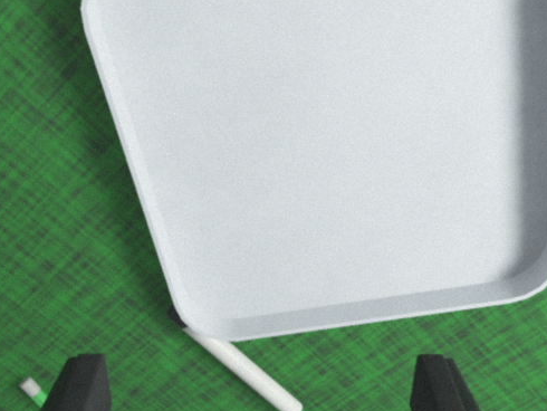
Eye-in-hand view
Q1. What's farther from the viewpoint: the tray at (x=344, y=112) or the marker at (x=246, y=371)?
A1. marker

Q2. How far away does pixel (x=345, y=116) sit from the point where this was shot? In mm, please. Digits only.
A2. 367

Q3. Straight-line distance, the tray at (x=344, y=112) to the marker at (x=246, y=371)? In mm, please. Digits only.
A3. 201

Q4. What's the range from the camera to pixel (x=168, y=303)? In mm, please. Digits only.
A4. 434

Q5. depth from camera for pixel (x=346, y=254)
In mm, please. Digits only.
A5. 410

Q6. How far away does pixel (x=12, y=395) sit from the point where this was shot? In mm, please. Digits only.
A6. 477

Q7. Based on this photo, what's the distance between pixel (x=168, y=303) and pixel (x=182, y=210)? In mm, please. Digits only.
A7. 77

